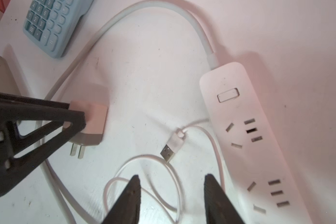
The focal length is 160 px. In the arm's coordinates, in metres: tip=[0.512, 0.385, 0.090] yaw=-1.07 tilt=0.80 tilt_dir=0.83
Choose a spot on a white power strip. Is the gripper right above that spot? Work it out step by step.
White power strip: pixel (246, 137)
Where the gripper would land: (196, 167)
Gap right in the picture ~ 0.045 m
Gap up in the picture ~ 0.026 m
Picture right, in the arm's axes = (cos(yaw), sin(yaw)) = (cos(-1.07), sin(-1.07)) = (0.480, -0.877)
Picture up, in the arm's axes = (-sin(yaw), cos(yaw)) = (0.877, 0.480)
Move = gap right * picture right + gap up * picture up = 0.045 * (0.480, -0.877) + 0.026 * (0.877, 0.480) = (0.044, -0.027) m
Goal = tip + move = (0.512, 0.385) + (0.044, -0.027) = (0.556, 0.358) m
Length of the move = sqrt(0.044**2 + (-0.027)**2) = 0.052 m
Lined up (within 0.02 m)? 0.052 >= 0.02, so no
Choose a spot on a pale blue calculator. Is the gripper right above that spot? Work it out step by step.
Pale blue calculator: pixel (54, 4)
Where the gripper would land: (196, 167)
Gap right in the picture ~ -0.204 m
Gap up in the picture ~ 0.207 m
Picture right, in the arm's axes = (cos(yaw), sin(yaw)) = (cos(-1.07), sin(-1.07)) = (0.480, -0.877)
Picture up, in the arm's axes = (-sin(yaw), cos(yaw)) = (0.877, 0.480)
Move = gap right * picture right + gap up * picture up = -0.204 * (0.480, -0.877) + 0.207 * (0.877, 0.480) = (0.084, 0.278) m
Goal = tip + move = (0.512, 0.385) + (0.084, 0.278) = (0.596, 0.663) m
Length of the move = sqrt(0.084**2 + 0.278**2) = 0.290 m
Lined up (within 0.02 m)? 0.290 >= 0.02, so no
